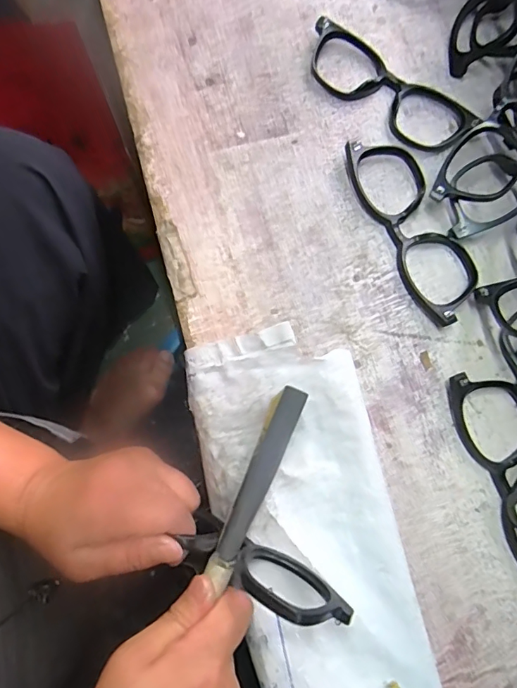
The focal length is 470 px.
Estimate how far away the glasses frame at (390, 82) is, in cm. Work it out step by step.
Opposite edges: (315, 23), (473, 127)
Actual size ≈ 13.7 cm
Size in the image = √((473 - 315)² + (127 - 23)²) = 189 px
Distance = focal length × actual size / size in the image = 470 × 13.7 / 189 = 34.1 cm
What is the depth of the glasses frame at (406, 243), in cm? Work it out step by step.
Opposite edges: (351, 142), (454, 323)
Actual size ≈ 14.3 cm
Size in the image = √((454 - 351)² + (323 - 142)²) = 208 px
Distance = focal length × actual size / size in the image = 470 × 14.3 / 208 = 32.3 cm
